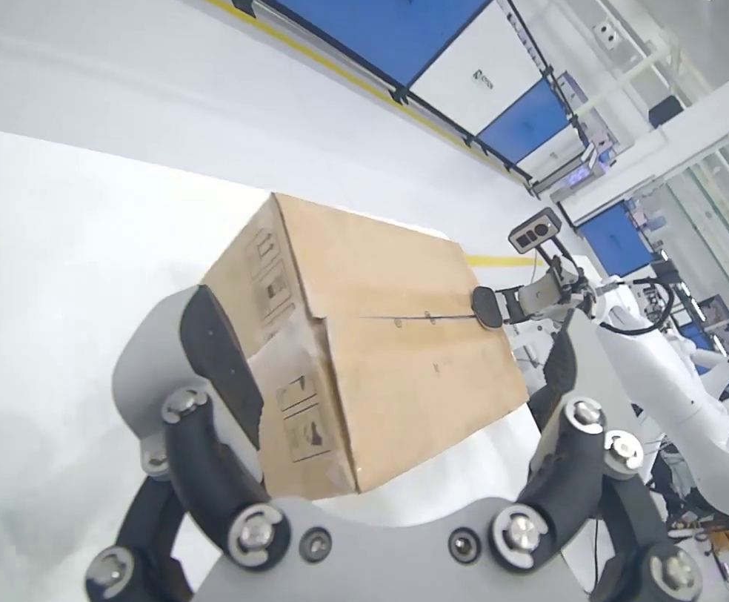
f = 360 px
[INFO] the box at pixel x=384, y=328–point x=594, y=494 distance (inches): 9.6
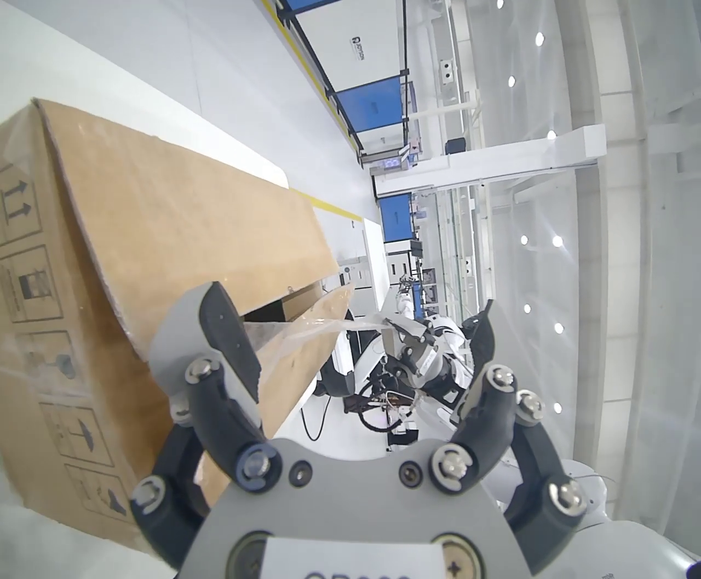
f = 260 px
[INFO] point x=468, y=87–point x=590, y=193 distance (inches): 126.3
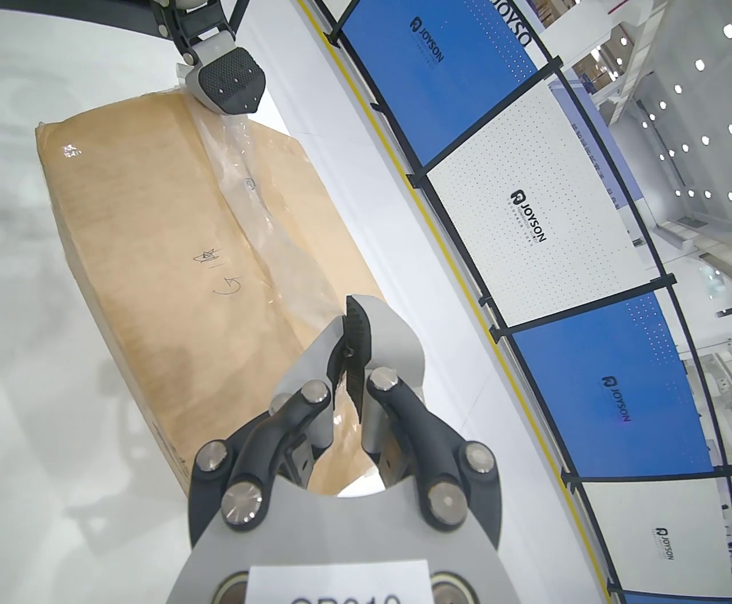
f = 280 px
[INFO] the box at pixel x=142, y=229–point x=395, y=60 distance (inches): 85.9
